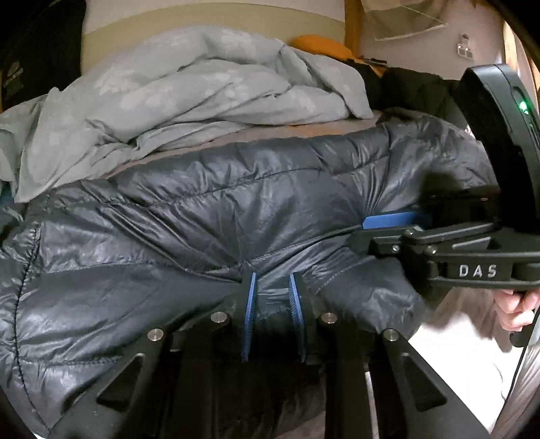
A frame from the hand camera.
From where the camera is, is the dark grey quilted puffer jacket near (209, 216) the more distant one compared to the surface at (197, 379)? Return a boolean.
Answer:
true
Need depth of the surface at (318, 229) from the camera. Tell me briefly.
Answer:
5.3 inches from the camera.
which is deeper the surface at (344, 257) or the crumpled light grey duvet near (189, 91)
Tell me briefly.
Answer:
My answer is the crumpled light grey duvet near (189, 91).
Figure out whether the surface at (319, 309) or the surface at (238, 98) is nearer the camera. Tell me briefly.
Answer:
The surface at (319, 309), I think.
please estimate depth for the surface at (191, 63)
Tell me briefly.
Answer:
It's about 15.4 inches away.
What's the camera's distance to the surface at (194, 330)? Tell me briefly.
Answer:
About 2.6 inches.
